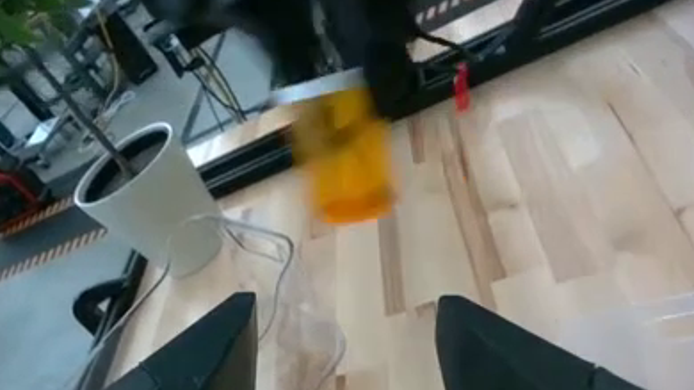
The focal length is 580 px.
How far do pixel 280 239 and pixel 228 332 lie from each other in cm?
54.3

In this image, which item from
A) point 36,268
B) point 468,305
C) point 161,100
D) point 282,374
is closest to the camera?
point 468,305

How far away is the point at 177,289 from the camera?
647 mm

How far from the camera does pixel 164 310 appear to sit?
0.625 metres

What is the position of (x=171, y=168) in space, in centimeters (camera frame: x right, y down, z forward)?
(-18.8, -2.8, 60.4)

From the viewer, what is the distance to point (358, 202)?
11.15 inches

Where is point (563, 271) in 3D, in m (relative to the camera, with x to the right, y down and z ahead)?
(0.156, 0.056, 0.431)

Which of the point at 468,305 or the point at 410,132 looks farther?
the point at 410,132

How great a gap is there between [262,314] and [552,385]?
0.497m

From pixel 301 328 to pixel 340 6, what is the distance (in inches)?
13.08

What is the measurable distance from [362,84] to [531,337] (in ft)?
0.620

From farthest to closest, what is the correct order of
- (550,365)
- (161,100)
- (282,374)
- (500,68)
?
(161,100) > (500,68) > (282,374) > (550,365)

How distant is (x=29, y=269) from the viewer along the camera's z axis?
2.964 meters

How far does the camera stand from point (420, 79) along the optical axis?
0.689 meters

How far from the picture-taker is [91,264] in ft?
8.828

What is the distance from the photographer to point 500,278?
45.3cm

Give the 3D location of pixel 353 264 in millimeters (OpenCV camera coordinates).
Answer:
(5, 65, 541)

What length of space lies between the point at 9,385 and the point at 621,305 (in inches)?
99.82

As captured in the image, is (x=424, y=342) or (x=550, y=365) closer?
(x=550, y=365)

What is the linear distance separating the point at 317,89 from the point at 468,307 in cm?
18.2

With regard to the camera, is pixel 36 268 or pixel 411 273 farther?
pixel 36 268

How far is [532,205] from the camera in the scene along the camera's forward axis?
493mm

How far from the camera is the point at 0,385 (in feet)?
7.461
